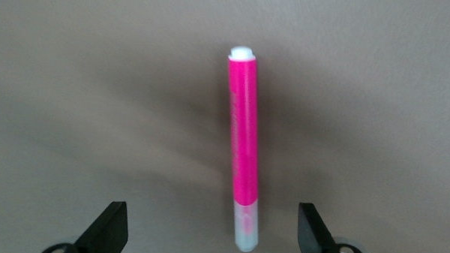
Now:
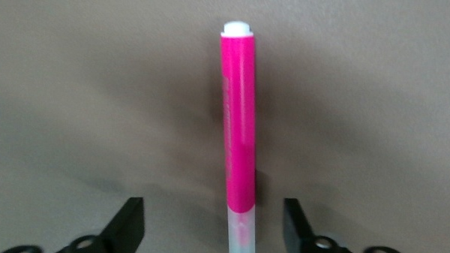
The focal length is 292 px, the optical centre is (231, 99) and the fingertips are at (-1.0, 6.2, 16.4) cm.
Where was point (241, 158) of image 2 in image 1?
[246, 160]
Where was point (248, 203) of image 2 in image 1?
[253, 197]
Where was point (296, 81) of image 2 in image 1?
[291, 93]
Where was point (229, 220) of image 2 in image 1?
[235, 212]
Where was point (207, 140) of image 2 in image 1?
[211, 135]
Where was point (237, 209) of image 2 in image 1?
[243, 202]
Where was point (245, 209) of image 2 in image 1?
[250, 202]
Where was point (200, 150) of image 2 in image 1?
[205, 144]
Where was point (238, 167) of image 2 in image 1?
[244, 168]
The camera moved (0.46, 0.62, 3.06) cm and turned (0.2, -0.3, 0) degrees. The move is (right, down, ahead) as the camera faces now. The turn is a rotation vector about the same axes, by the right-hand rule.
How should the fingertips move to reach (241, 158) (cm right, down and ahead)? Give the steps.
Same point in image 1: (246, 160)
Lens distortion: small
With the camera's turn undone = (246, 160) rotated by (-0.2, 0.3, 0) degrees = (248, 161)
Parallax in x = 248 - 241 = 7 px, too small to triangulate
Depth ≈ 14.5 cm
Right of the camera = (x - centre x) × depth / focal length = (241 - 231) × 14.5 / 292 = 0.5 cm
Down from the camera = (y - centre y) × depth / focal length = (158 - 99) × 14.5 / 292 = 2.9 cm
From the fingertips = (right, down, depth) - fingertips = (0.5, 2.9, 14.5) - (-1.0, 6.2, 16.4) = (1.5, -3.3, -1.9) cm
Between the fingers? no
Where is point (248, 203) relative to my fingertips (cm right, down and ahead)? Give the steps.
Same point in image 1: (253, 197)
Lens distortion: small
With the camera's turn undone = (253, 197) rotated by (-0.2, 0.3, 0) degrees = (255, 198)
Parallax in x = 255 - 248 = 7 px, too small to triangulate
Depth ≈ 15.5 cm
Right of the camera = (x - centre x) × depth / focal length = (248 - 231) × 15.5 / 292 = 0.9 cm
Down from the camera = (y - centre y) × depth / focal length = (203 - 99) × 15.5 / 292 = 5.5 cm
From the fingertips = (right, down, depth) - fingertips = (0.9, 5.5, 15.5) - (-1.0, 6.2, 16.4) = (1.9, -0.7, -0.9) cm
Between the fingers? yes
